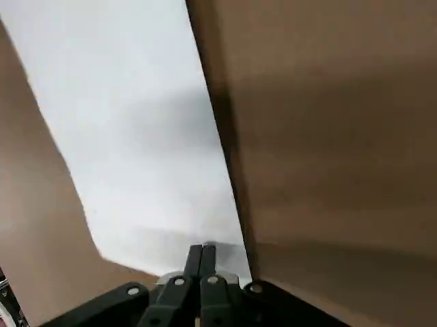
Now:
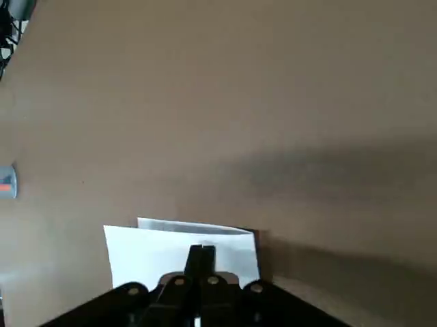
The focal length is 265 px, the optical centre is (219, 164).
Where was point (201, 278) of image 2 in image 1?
on the gripper
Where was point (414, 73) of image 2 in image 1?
out of view
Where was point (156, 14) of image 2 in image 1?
out of view
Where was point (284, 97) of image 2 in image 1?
out of view
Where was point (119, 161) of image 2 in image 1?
out of view
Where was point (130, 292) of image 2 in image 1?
on the gripper
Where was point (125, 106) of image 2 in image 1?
out of view
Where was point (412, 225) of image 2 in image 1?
out of view
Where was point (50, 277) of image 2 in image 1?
[1, 167]
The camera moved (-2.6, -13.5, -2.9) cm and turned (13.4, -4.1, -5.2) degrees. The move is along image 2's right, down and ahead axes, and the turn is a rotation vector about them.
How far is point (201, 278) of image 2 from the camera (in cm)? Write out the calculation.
In image 1: it moves with the camera, so can't triangulate
Estimated depth ≈ 11.6 cm
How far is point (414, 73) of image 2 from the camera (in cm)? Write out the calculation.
In image 1: out of view, so can't triangulate
Estimated depth ≈ 10.8 cm
